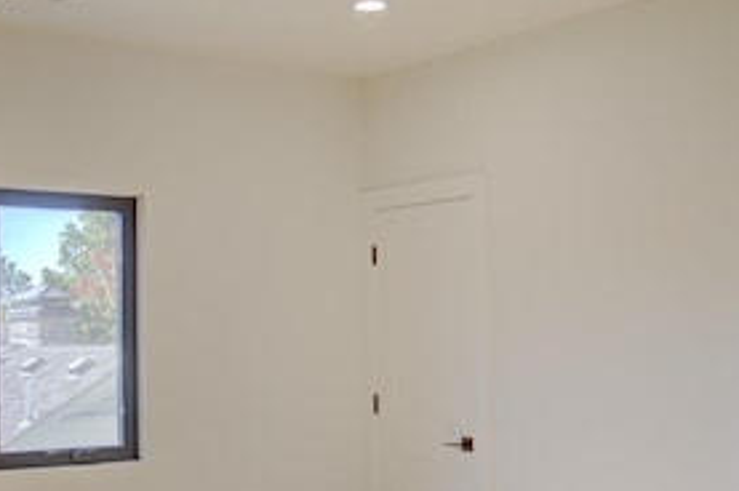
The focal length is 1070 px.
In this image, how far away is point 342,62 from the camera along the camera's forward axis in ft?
18.1

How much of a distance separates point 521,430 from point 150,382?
1747 millimetres

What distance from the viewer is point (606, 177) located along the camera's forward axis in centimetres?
468

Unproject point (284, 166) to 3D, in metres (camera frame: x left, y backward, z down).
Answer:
(0.45, -5.58, -0.40)

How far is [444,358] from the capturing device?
210 inches

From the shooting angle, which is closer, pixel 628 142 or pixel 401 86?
pixel 628 142

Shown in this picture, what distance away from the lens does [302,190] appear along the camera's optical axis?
5.64 metres

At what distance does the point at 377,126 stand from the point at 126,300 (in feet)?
5.50

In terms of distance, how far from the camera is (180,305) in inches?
202

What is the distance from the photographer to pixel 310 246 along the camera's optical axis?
5.65 meters

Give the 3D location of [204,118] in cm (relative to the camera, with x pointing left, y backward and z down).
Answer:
(82, -531, -62)

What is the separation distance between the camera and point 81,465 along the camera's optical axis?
4.75m

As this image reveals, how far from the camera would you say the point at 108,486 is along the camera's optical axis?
15.7ft

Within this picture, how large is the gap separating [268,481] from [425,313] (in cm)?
117

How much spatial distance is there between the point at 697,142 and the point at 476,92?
1.22 meters

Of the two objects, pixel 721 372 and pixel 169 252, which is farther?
pixel 169 252

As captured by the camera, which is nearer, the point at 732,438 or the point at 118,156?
the point at 732,438

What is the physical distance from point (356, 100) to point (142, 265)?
5.18 feet

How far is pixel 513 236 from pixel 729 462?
4.71 feet

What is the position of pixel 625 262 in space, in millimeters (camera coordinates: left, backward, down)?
(-1061, -4582, 80)

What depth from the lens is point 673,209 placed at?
4429 mm
